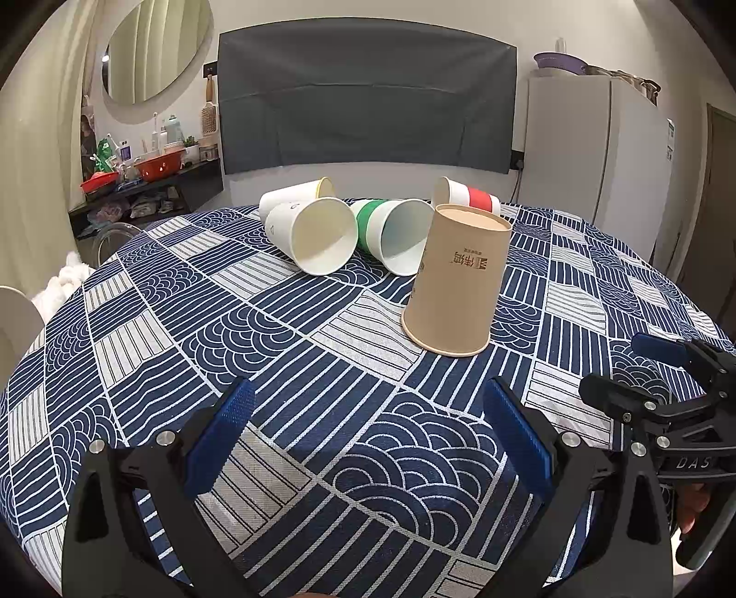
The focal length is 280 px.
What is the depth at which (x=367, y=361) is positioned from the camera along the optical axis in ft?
0.589

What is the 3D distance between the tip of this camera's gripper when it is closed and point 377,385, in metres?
0.037

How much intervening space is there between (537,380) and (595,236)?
1.582 feet

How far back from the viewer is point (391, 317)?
0.218 meters

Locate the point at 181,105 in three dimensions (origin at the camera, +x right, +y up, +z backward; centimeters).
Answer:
(-71.0, 74.6, -71.4)

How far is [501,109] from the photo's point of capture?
0.855 metres

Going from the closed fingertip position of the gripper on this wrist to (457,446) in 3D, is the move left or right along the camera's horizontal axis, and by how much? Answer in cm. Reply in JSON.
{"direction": "right", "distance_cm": 4.8}

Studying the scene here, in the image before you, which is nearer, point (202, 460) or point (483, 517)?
point (202, 460)

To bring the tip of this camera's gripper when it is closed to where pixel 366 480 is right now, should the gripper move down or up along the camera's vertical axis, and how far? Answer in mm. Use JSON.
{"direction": "down", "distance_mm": 50}

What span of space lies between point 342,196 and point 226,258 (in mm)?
808

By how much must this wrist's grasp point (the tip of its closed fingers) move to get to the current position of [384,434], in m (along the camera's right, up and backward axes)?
(0.010, -0.035, -0.006)

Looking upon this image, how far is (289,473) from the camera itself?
11.4cm

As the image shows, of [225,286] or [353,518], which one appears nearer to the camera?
[353,518]

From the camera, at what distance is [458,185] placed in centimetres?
35.5

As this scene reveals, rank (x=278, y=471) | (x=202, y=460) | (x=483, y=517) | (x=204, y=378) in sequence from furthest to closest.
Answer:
(x=204, y=378), (x=278, y=471), (x=483, y=517), (x=202, y=460)

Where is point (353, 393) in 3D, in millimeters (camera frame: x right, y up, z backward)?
(-8, -54, -159)

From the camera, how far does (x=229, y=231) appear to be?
37.3cm

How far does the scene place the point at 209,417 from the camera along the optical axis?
77 millimetres

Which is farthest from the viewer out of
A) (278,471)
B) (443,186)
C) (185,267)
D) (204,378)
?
(443,186)

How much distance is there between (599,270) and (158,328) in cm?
53.2

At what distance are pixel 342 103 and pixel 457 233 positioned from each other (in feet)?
3.108

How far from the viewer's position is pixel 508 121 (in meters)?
0.884

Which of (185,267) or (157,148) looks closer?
(185,267)

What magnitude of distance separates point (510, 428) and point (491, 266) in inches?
3.95

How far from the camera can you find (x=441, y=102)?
840mm

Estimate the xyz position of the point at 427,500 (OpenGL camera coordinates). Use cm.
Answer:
(2.8, -9.2, -10.4)

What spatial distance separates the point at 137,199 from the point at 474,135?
4.163ft
